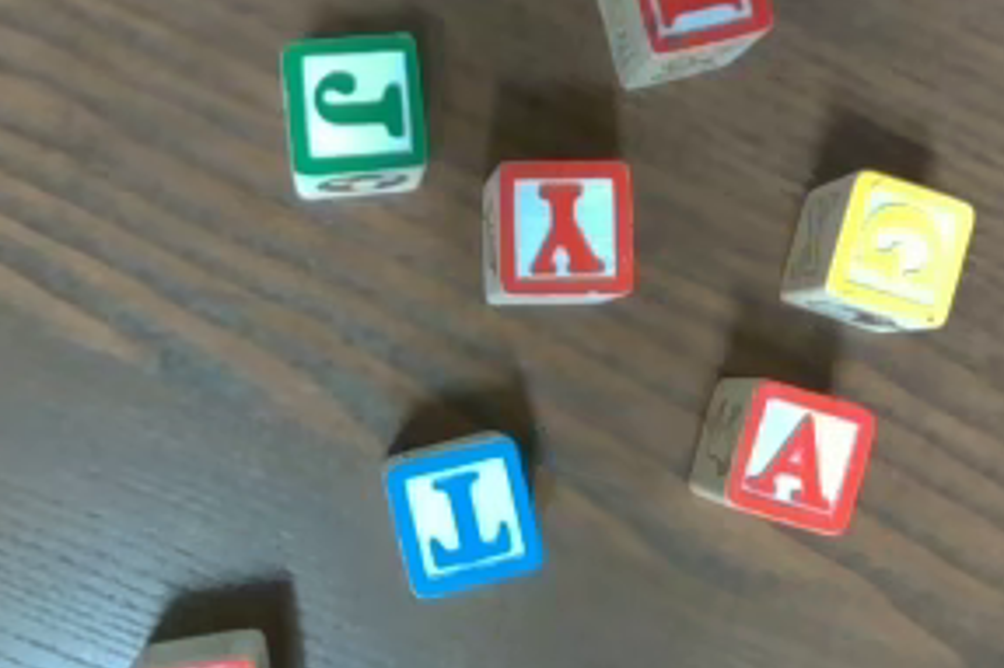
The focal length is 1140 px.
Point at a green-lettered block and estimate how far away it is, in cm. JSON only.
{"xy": [348, 75], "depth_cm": 25.0}
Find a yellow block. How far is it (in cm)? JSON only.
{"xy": [907, 229], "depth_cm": 26.1}
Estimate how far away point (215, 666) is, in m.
0.248
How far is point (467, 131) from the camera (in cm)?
28.3
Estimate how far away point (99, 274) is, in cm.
27.6
